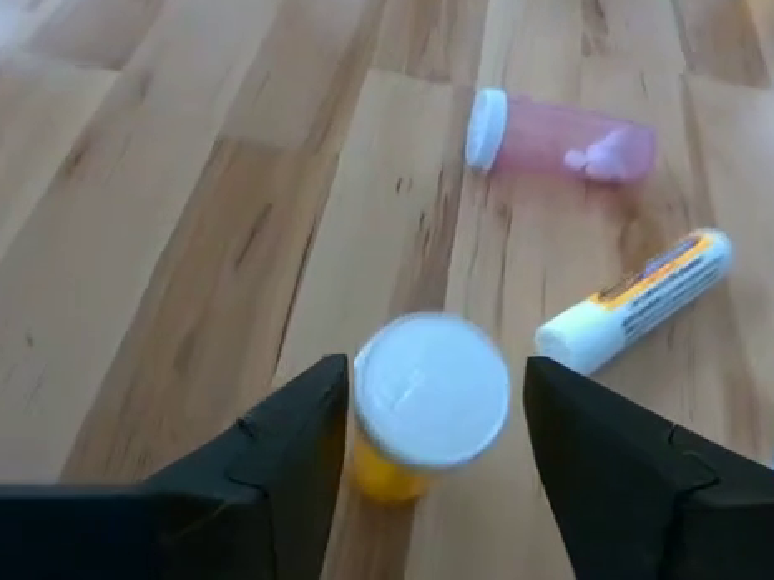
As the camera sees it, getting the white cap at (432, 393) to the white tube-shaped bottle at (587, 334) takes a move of 5 centimeters right, 0 centimeters up and 6 centimeters forward.
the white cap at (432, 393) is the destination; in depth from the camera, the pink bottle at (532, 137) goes closer
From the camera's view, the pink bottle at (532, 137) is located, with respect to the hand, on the right.
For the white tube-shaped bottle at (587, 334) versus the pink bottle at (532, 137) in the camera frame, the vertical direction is down.
